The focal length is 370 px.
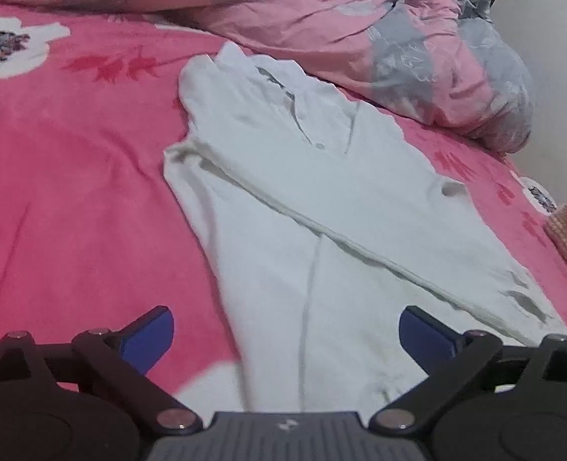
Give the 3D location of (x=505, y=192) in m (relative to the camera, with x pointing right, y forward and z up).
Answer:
(0.475, 0.690, 0.079)

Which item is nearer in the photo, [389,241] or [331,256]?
[331,256]

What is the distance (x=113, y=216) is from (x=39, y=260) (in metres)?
0.064

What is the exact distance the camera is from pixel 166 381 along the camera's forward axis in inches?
6.98

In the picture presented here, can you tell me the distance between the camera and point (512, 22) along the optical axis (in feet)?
5.110

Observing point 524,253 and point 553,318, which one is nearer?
point 553,318

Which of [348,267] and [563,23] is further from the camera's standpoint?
[563,23]

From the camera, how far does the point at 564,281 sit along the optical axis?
0.501 m

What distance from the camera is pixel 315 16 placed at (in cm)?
64.3

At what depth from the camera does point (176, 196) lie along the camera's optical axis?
0.895ft

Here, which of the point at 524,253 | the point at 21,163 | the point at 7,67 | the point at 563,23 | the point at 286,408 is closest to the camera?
the point at 286,408

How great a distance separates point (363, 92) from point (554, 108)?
138.3 centimetres

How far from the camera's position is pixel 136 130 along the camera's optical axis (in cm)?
32.2

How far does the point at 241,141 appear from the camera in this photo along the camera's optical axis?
0.367m

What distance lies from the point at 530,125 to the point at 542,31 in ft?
3.922

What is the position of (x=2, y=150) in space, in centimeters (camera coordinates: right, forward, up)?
(-22.5, 23.0, 6.3)

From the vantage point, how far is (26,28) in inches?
15.25

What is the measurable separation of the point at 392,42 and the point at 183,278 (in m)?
0.656

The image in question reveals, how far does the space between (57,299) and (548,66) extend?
206.5cm

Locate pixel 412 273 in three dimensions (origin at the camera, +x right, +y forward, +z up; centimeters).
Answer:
(11.5, 31.9, -3.9)

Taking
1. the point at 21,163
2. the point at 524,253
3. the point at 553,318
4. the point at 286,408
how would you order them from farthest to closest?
the point at 524,253
the point at 553,318
the point at 21,163
the point at 286,408

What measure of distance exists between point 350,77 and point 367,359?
1.838 ft

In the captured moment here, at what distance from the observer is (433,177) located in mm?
497
